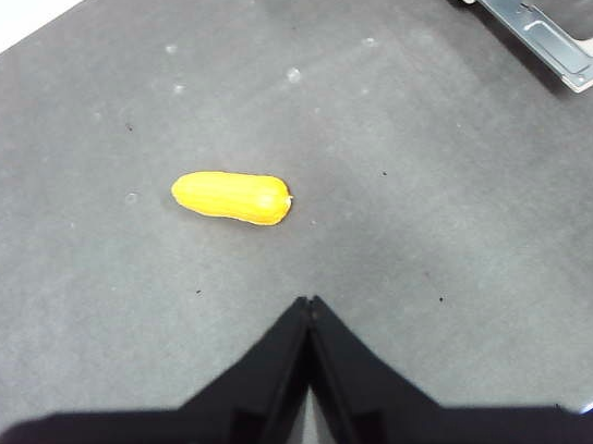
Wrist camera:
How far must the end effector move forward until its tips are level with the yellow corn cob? 13.7 inches
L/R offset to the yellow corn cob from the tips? Left: 2.9 inches
